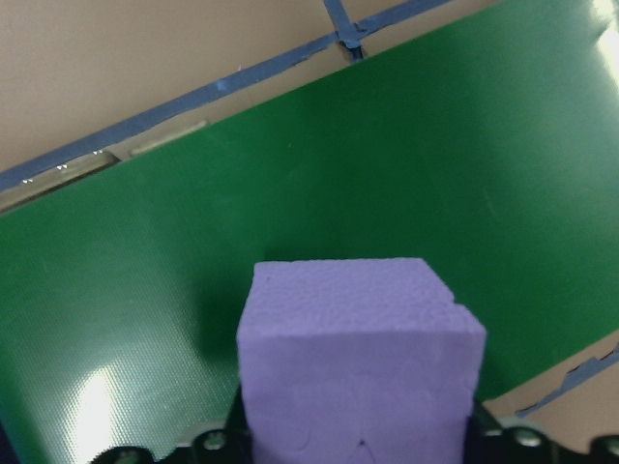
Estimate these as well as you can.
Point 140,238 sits 185 mm from the camera.
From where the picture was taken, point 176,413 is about 182 mm away.
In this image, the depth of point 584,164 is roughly 210 mm.
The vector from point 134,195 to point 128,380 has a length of 75 mm.
